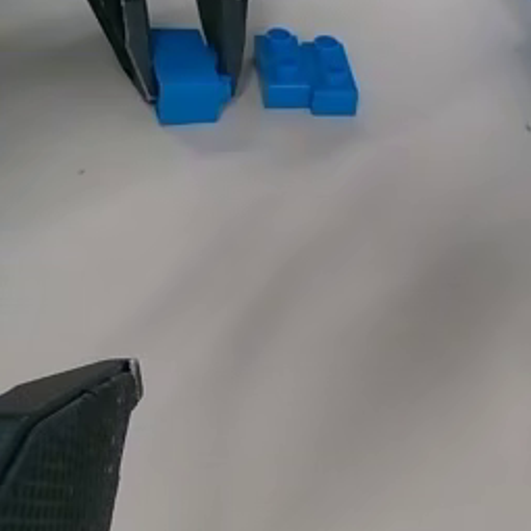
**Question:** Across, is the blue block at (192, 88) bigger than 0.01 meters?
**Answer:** yep

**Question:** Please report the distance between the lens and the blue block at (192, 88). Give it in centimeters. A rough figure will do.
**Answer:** 26 centimeters

